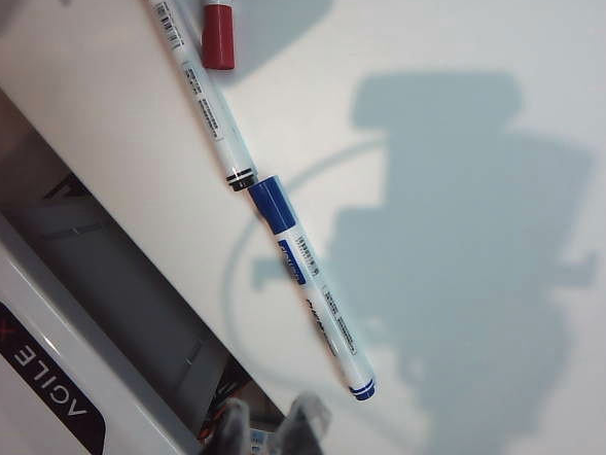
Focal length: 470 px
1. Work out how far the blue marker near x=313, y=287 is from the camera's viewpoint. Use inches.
10.7in
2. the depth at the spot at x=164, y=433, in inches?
13.0in
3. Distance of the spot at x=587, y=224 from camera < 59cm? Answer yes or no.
yes
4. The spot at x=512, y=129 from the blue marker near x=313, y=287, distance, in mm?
141mm
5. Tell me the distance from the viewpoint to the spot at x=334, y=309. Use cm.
27.8cm
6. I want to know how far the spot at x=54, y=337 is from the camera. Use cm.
32.0cm
